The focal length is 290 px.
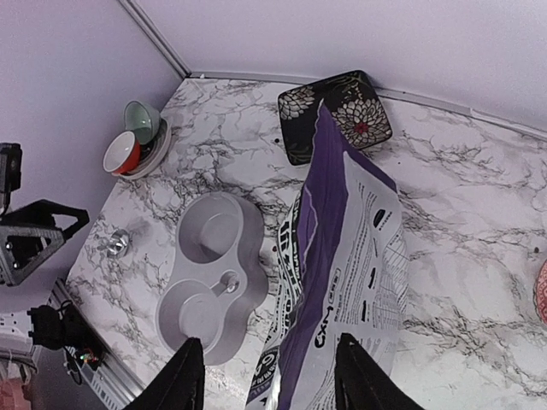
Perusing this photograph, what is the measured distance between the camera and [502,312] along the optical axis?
11.91 inches

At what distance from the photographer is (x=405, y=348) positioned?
34.2 centimetres

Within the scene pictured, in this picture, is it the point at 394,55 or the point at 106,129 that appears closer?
the point at 394,55

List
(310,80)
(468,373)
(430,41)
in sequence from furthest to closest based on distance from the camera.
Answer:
(310,80)
(430,41)
(468,373)

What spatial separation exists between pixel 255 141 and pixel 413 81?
344mm

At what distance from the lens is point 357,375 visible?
7.8 centimetres

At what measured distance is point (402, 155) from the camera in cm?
46.3

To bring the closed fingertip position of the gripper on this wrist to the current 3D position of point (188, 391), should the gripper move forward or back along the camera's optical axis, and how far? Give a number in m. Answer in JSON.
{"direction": "back", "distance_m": 0.029}

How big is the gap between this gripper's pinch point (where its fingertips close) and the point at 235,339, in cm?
36.8

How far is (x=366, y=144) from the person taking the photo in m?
0.476

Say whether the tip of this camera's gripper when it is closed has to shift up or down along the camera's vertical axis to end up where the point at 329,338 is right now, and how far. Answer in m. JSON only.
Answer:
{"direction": "down", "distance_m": 0.037}

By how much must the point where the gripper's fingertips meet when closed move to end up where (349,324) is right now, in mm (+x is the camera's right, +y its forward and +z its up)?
(62, 112, -41)

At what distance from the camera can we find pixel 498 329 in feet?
0.970

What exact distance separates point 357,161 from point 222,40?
583 mm

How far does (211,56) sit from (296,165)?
0.441 metres

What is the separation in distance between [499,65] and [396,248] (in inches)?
14.93

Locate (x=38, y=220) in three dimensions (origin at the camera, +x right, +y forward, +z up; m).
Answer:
(-0.283, 0.291, -0.023)

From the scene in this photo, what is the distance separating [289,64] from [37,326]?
0.796 meters

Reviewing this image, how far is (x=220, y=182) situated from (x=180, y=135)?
0.692 feet

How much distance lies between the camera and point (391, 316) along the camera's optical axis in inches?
10.32

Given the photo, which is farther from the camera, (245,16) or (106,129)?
(106,129)

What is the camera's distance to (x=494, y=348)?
0.288 meters

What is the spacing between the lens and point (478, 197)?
0.382 meters

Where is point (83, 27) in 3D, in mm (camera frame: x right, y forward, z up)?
(-459, 551, 439)

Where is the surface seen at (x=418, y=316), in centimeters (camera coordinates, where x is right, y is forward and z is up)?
(21.3, 35.4, -15.9)

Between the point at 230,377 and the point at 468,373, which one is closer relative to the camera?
the point at 468,373

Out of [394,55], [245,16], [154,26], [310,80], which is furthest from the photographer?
[154,26]
